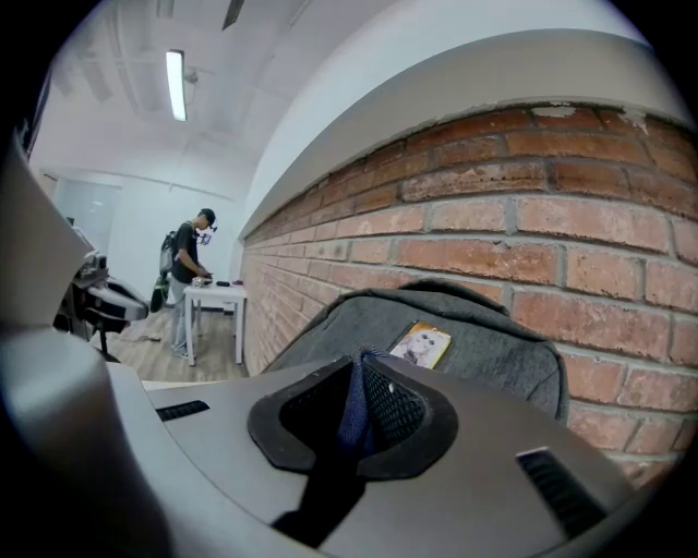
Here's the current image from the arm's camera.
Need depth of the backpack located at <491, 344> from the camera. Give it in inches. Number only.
4.0
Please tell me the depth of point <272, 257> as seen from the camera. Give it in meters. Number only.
0.886
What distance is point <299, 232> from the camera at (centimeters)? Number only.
62.1
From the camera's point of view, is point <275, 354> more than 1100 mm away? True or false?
False.
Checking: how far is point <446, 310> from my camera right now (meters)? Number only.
0.150
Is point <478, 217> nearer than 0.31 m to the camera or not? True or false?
True.
